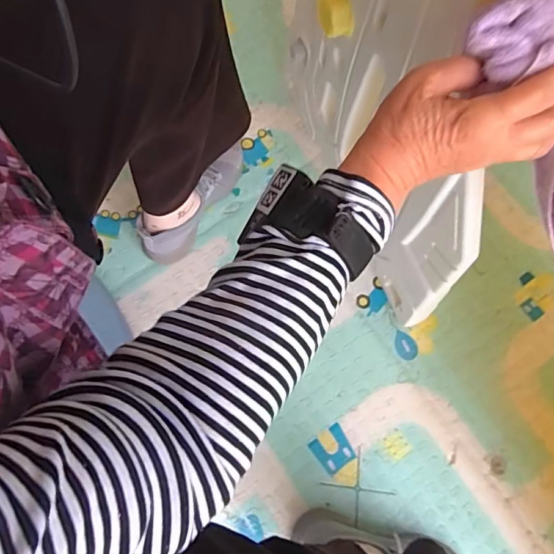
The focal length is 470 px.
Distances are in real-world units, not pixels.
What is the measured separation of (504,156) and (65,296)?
27.3cm

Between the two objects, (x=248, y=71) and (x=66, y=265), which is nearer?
(x=66, y=265)

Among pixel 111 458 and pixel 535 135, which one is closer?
pixel 111 458

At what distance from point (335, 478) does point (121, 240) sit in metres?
0.483

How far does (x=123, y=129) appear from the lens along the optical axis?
0.463 m

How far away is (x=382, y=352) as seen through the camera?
28.65 inches

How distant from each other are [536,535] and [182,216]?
66.0 cm

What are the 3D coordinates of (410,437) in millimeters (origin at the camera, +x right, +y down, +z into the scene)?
(195, 230, 704)

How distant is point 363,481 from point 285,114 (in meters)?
0.588

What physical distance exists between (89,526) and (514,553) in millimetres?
675

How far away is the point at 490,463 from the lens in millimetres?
689

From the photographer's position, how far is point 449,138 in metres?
0.274

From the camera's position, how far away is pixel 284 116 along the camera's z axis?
79.8 centimetres

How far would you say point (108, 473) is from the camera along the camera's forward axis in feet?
0.665

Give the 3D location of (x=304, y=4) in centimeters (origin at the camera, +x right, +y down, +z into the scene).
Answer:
(3.7, -36.7, 61.4)

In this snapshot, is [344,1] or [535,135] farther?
[344,1]

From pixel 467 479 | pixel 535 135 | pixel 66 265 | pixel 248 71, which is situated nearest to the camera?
pixel 66 265

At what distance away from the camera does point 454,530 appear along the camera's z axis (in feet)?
2.197

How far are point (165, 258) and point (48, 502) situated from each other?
0.580 metres

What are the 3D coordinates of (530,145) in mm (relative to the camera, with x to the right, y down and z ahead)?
(157, -83, 286)

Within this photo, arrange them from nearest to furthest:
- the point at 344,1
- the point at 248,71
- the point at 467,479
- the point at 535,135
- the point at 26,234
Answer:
1. the point at 26,234
2. the point at 535,135
3. the point at 344,1
4. the point at 467,479
5. the point at 248,71

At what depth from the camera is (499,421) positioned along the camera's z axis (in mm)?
703

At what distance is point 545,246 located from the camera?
752mm
